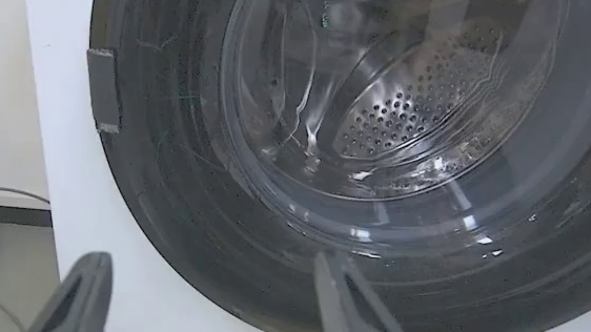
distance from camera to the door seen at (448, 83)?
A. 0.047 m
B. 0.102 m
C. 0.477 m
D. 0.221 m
C
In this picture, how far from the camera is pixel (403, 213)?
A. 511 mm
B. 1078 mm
A
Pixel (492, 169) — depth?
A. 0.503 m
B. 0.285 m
A
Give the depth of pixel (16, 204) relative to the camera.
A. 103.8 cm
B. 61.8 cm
A
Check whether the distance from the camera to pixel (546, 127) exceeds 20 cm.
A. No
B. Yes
B
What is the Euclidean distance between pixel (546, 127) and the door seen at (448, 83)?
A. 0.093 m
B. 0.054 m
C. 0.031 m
A
